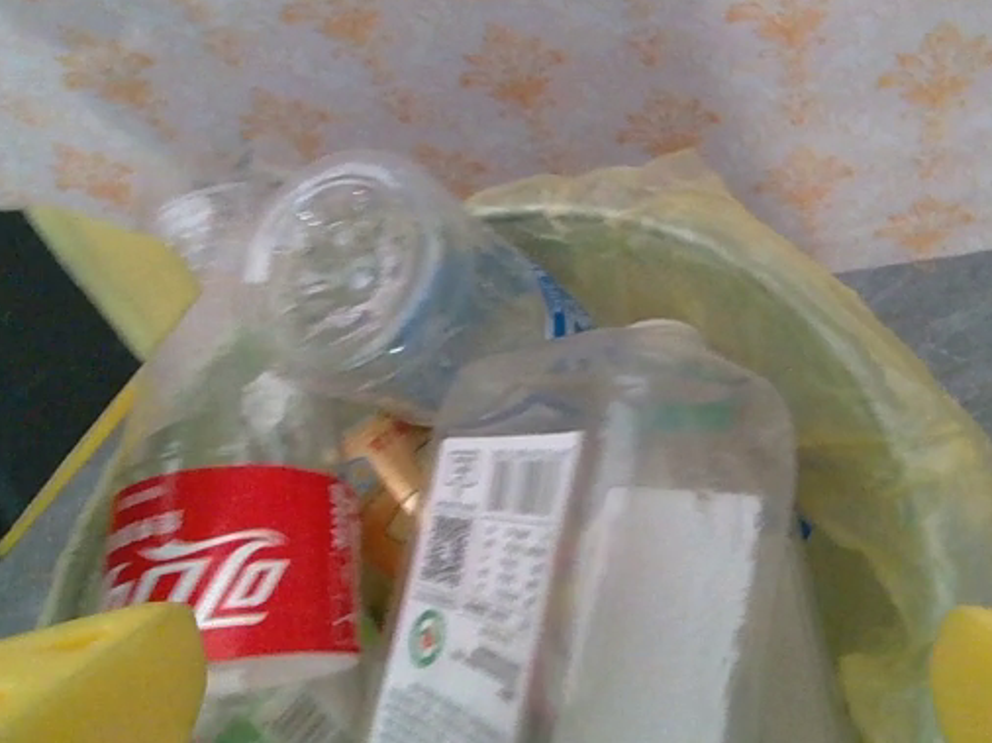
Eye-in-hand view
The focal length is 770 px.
1. Which way, rightward or leftward in the camera's view, must the red label at [249, 544] be slid to knock into the white label at [493, 514]?
Rightward
2. Which way in the image should the white label at [493, 514] be dragged so it ends up nearer the red label at [249, 544], left or right?
Left
